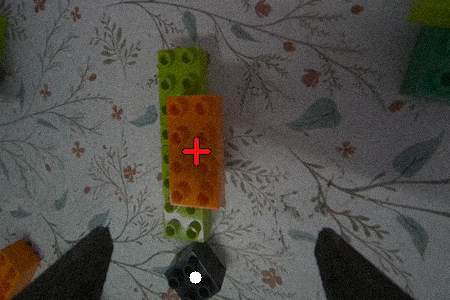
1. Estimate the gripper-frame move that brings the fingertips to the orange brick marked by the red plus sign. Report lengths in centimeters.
1.1 cm left; 1.5 cm up; 4.4 cm forward
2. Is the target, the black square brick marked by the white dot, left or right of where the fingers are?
Left
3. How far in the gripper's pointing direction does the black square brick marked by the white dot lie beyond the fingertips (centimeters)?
2.8 cm
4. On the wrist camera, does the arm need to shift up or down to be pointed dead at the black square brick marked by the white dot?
Down
